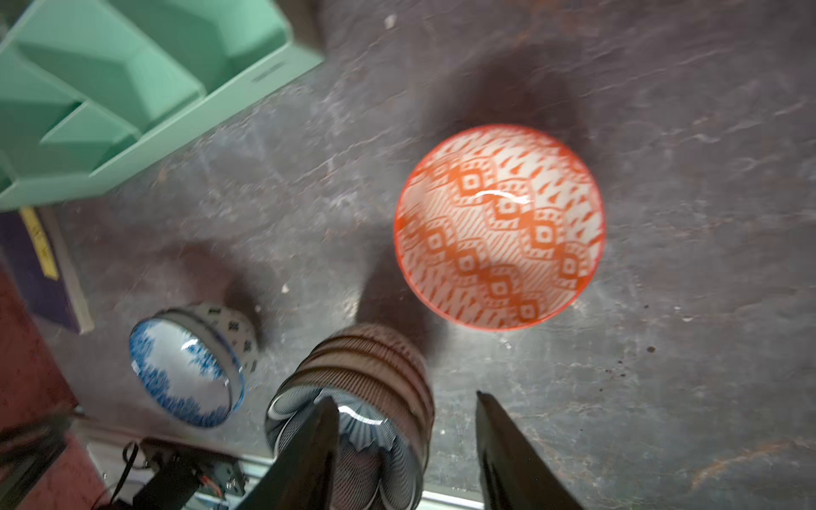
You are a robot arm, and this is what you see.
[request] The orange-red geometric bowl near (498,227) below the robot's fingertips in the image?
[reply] no
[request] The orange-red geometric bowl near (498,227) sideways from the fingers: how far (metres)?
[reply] right: 0.069
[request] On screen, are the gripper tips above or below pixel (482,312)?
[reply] below
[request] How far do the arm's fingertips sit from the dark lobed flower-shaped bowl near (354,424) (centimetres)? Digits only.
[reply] 17.2
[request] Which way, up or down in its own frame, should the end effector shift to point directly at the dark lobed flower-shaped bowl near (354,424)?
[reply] down
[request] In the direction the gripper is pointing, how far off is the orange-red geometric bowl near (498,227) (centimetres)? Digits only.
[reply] 13.5
